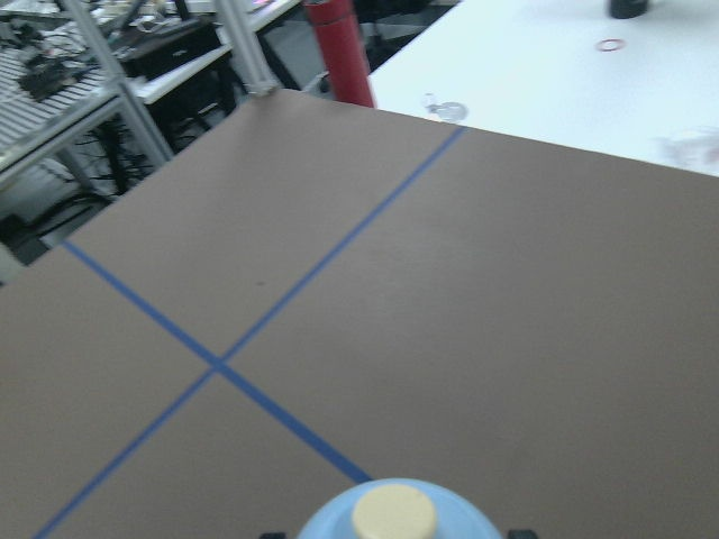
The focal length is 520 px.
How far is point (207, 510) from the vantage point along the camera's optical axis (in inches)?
15.39

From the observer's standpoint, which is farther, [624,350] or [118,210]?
[118,210]

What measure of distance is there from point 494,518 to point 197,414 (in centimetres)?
25.8

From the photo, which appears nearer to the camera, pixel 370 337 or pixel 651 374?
pixel 651 374

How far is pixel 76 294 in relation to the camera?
24.00 inches

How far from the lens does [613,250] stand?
45.3 centimetres

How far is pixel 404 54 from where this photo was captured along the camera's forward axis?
0.936m

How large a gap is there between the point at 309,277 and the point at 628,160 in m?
0.340

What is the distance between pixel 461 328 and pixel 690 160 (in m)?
0.372

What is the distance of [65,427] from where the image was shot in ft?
1.575

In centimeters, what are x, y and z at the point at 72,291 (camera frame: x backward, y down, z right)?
(-61.7, 2.3, -34.0)

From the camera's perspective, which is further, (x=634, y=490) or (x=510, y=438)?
(x=510, y=438)

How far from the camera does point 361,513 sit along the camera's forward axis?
0.432 ft

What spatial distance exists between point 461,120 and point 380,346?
42.7 cm

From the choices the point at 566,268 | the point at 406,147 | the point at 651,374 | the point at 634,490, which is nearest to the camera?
the point at 634,490

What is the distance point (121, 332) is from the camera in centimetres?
54.6

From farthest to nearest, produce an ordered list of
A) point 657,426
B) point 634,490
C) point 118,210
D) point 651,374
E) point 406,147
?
point 118,210, point 406,147, point 651,374, point 657,426, point 634,490

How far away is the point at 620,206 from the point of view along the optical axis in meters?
0.485

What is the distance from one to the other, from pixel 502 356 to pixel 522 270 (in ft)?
0.302

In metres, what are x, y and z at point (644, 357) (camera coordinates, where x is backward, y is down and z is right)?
(-0.382, 0.063, 0.209)

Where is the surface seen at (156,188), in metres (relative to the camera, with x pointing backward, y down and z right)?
(-0.726, -0.116, -0.282)

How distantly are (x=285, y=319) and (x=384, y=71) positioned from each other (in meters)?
0.582

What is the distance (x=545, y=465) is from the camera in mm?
349
